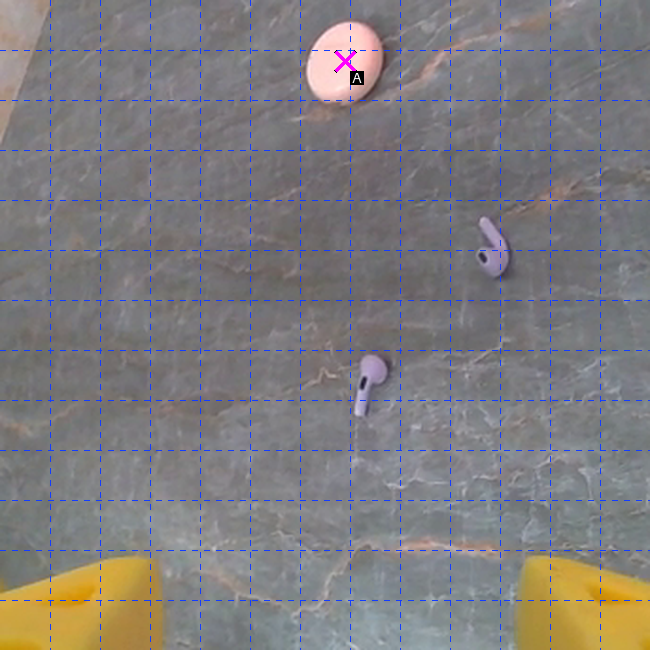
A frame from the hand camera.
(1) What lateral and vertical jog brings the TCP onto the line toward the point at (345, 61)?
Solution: 0.2 inches to the right and 0.6 inches up
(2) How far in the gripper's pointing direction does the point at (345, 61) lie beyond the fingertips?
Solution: 15.0 inches
